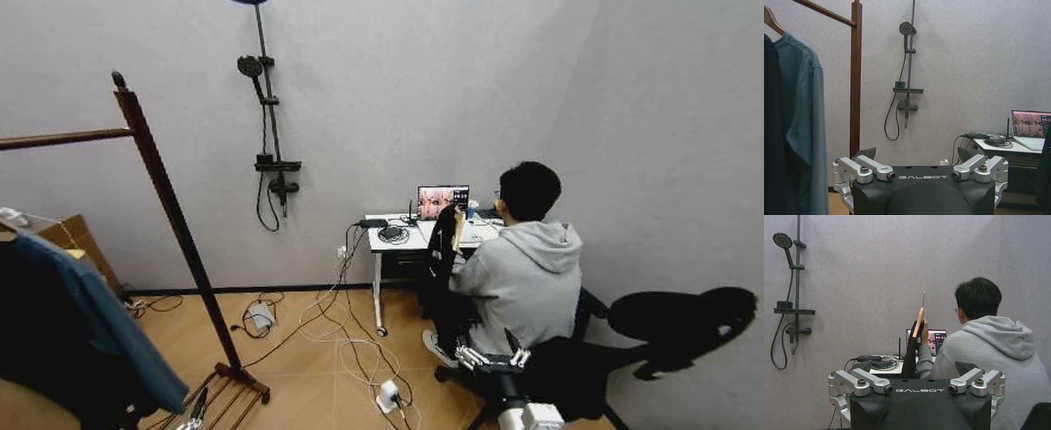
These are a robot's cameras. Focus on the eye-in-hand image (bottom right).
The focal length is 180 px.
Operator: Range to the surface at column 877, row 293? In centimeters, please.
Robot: 157.1 cm
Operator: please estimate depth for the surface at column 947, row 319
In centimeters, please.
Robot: 166.8 cm
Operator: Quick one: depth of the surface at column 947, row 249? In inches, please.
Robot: 64.5 in
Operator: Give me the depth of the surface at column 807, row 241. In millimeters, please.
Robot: 1476 mm
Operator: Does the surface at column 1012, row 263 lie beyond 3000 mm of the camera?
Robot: no
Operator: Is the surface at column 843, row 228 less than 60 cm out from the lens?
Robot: no
